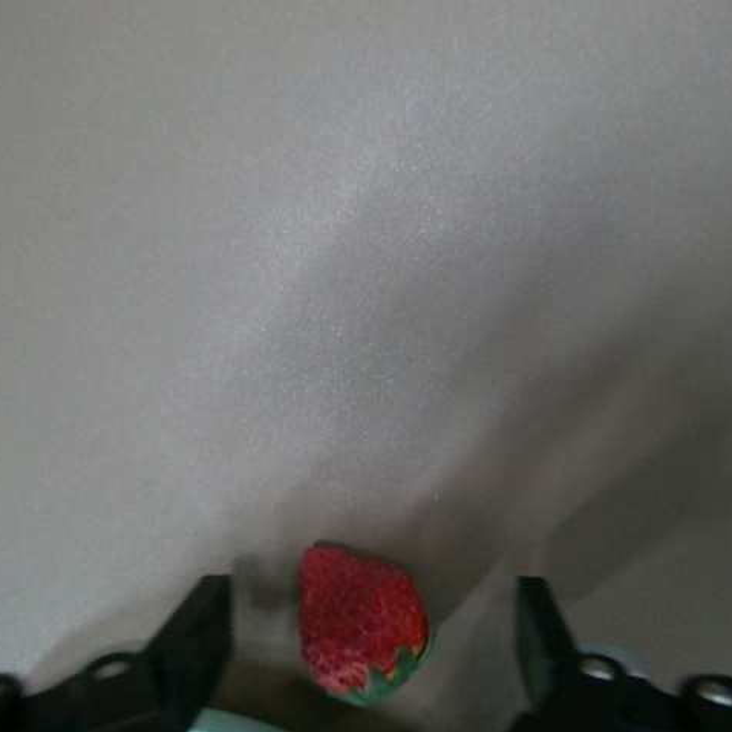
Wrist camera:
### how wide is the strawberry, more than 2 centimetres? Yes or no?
yes

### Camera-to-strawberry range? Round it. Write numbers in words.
fourteen centimetres

